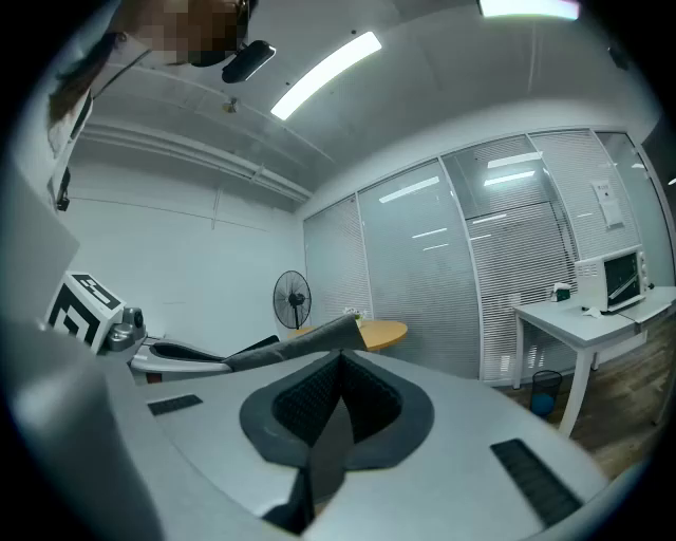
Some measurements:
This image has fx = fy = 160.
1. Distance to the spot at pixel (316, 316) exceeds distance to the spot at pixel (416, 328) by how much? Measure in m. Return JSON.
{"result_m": 0.87}
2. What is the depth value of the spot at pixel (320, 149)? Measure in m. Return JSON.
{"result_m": 2.02}
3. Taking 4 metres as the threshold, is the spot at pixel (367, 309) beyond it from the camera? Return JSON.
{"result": false}
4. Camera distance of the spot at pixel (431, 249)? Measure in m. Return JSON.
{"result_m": 1.45}
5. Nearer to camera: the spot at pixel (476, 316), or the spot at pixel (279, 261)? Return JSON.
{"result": "spot at pixel (476, 316)"}
